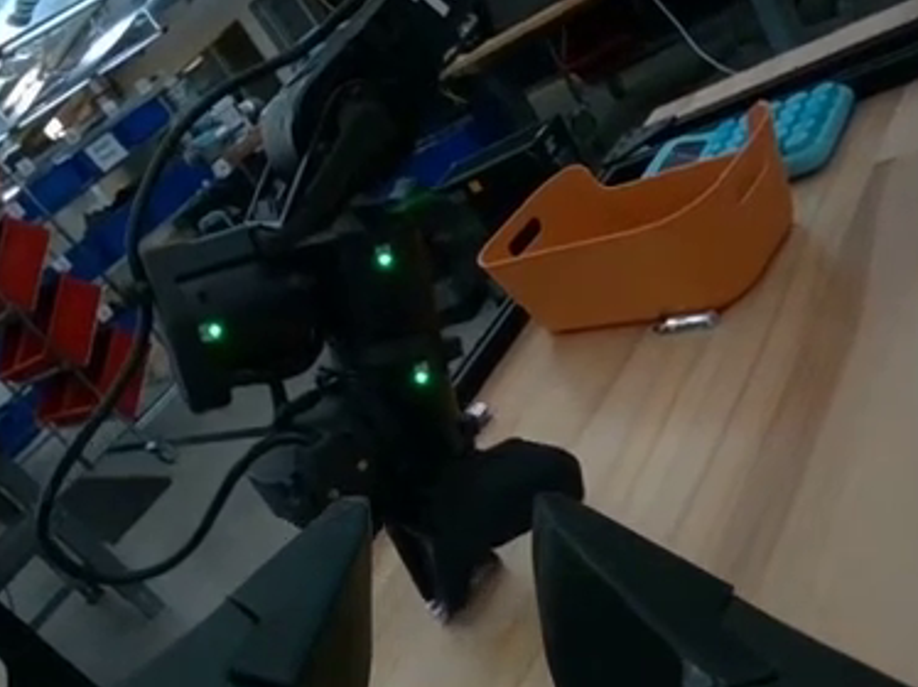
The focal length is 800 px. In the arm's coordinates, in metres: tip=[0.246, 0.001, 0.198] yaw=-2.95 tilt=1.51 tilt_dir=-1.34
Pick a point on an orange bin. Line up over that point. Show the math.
Orange bin: pixel (646, 249)
Spot straight below the gripper: below the picture
Error right in the picture: about 0.107 m
Error up in the picture: about 0.403 m
Picture right, in the arm's axes = (cos(yaw), sin(yaw)) = (cos(-2.95), sin(-2.95)) = (-0.982, -0.190)
Picture up, in the arm's axes = (-sin(yaw), cos(yaw)) = (0.190, -0.982)
Move = error right * picture right + error up * picture up = 0.107 * (-0.982, -0.190) + 0.403 * (0.190, -0.982) = (-0.029, -0.416) m
Target = tip + move = (0.246, 0.001) + (-0.029, -0.416) = (0.217, -0.415) m
Distance to move = sqrt((-0.029)^2 + (-0.416)^2) = 0.417 m
Already lined up (within 0.02 m)? 0.417 >= 0.02, so no
